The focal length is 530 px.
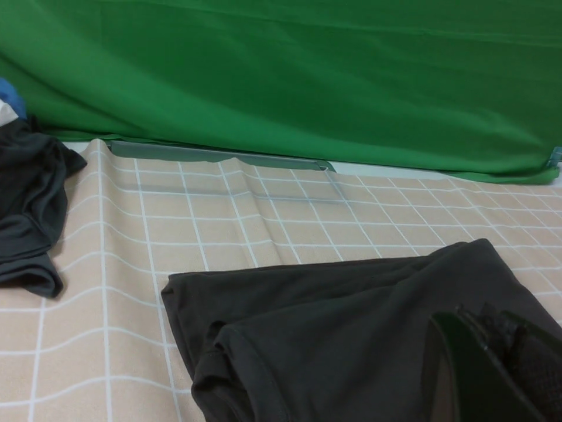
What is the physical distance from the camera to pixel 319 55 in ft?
1.987

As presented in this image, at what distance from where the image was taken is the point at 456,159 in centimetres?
74.3

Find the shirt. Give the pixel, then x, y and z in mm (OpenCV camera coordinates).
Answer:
(362, 334), at (63, 96, 411)

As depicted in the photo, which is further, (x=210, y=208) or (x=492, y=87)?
(x=492, y=87)

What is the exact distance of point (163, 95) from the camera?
0.590m

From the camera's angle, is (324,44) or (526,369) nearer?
(526,369)

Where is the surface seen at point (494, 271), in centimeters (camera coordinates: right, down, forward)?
(21.1, 5.9, 52.7)

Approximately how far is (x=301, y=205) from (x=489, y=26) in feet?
1.029

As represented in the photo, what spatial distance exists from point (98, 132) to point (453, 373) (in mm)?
571

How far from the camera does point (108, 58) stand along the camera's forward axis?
0.556 m

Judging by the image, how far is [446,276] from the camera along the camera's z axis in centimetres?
48.6

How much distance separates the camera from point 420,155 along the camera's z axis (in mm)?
721

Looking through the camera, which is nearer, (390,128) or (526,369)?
(526,369)

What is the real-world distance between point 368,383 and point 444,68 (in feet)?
1.401

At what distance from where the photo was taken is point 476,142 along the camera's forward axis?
73.7 cm

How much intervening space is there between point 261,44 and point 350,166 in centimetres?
19.4

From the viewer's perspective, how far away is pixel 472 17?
625mm

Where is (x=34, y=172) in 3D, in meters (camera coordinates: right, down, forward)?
(-0.219, -0.035, 0.468)
